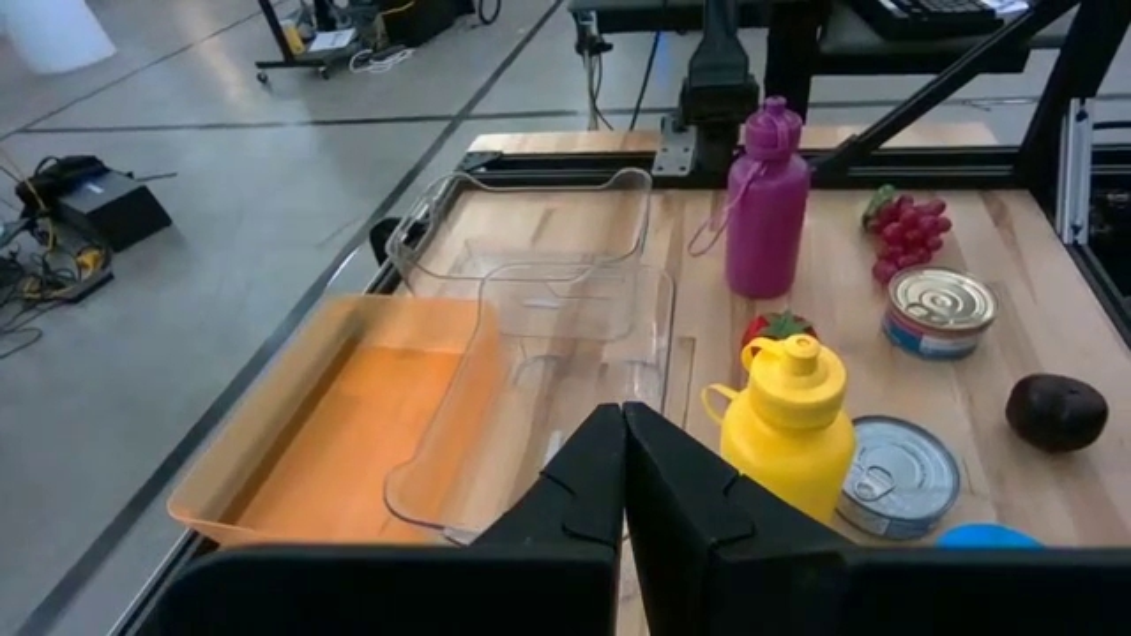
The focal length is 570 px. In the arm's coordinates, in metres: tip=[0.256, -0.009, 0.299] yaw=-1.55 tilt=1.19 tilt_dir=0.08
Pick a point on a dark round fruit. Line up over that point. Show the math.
Dark round fruit: pixel (1054, 407)
Where the gripper would land: below the picture
Offset right in the picture ≈ 0.299 m
Offset up in the picture ≈ 0.191 m
Picture right, in the arm's axes = (cos(yaw), sin(yaw)) = (cos(-1.55), sin(-1.55)) = (0.021, -1.000)
Picture up, in the arm's axes = (-sin(yaw), cos(yaw)) = (1.000, 0.021)
Move = offset right × picture right + offset up × picture up = 0.299 × (0.021, -1.000) + 0.191 × (1.000, 0.021) = (0.197, -0.295) m
Target = tip + move = (0.256, -0.009) + (0.197, -0.295) = (0.453, -0.304) m
Distance to move = √(0.197² + (-0.295)²) = 0.355 m
Lined up already (within 0.02 m)? 0.355 ≥ 0.02, so no
